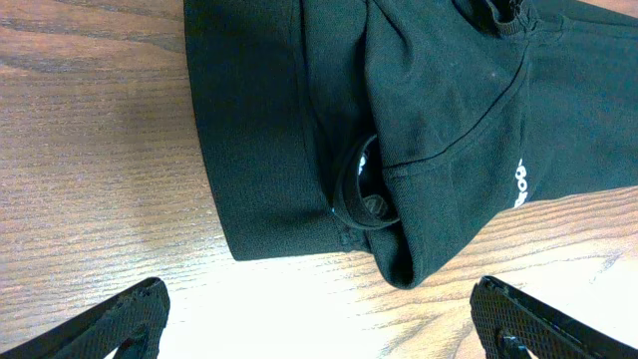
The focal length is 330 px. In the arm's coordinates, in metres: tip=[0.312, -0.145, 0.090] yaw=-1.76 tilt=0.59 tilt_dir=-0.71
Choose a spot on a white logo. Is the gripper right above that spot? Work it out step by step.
White logo: at (521, 173)
Going straight down, the gripper lands at: (265, 246)
Gap right in the image: about 0.174 m
Gap up in the image: about 0.048 m
Image right, in the arm's axes = (cos(yaw), sin(yaw)) = (cos(-1.76), sin(-1.76)) = (-0.188, -0.982)
Image up, in the arm's axes = (-sin(yaw), cos(yaw)) = (0.982, -0.188)
Move = gap right * image right + gap up * image up = 0.174 * (-0.188, -0.982) + 0.048 * (0.982, -0.188) = (0.014, -0.180) m
New position = tip + move = (0.312, -0.145) + (0.014, -0.180) = (0.326, -0.325) m
Length of the move = sqrt(0.014^2 + (-0.180)^2) = 0.181 m
Lined up (within 0.02 m)? 0.181 >= 0.02, so no
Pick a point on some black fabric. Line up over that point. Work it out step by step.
Black fabric: at (488, 84)
Going straight down, the gripper lands at: (265, 246)
Gap right in the image: about 0.146 m
Gap up in the image: about 0.107 m
Image right, in the arm's axes = (cos(yaw), sin(yaw)) = (cos(-1.76), sin(-1.76)) = (-0.188, -0.982)
Image up, in the arm's axes = (-sin(yaw), cos(yaw)) = (0.982, -0.188)
Move = gap right * image right + gap up * image up = 0.146 * (-0.188, -0.982) + 0.107 * (0.982, -0.188) = (0.078, -0.163) m
New position = tip + move = (0.312, -0.145) + (0.078, -0.163) = (0.390, -0.308) m
Length of the move = sqrt(0.078^2 + (-0.163)^2) = 0.181 m
Lined up before moving (within 0.02 m)? 0.181 >= 0.02, so no
